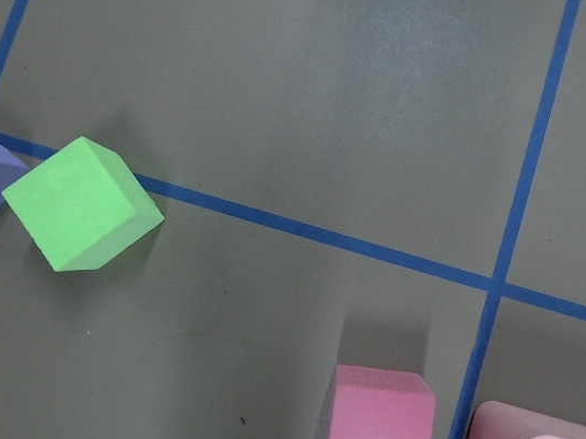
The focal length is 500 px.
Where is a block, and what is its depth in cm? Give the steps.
Pixel: (82, 205)
Edge pixels: (48, 159), (117, 254)
Apparent span = sqrt((117 - 48)^2 + (254 - 159)^2) = 117 px
Real span ≈ 7.8 cm
Distance = focal length * real span / apparent span = 500 * 7.8 / 117 = 33.3 cm
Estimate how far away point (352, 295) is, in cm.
36.4
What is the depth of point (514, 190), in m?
0.369
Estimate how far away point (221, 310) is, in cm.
36.3
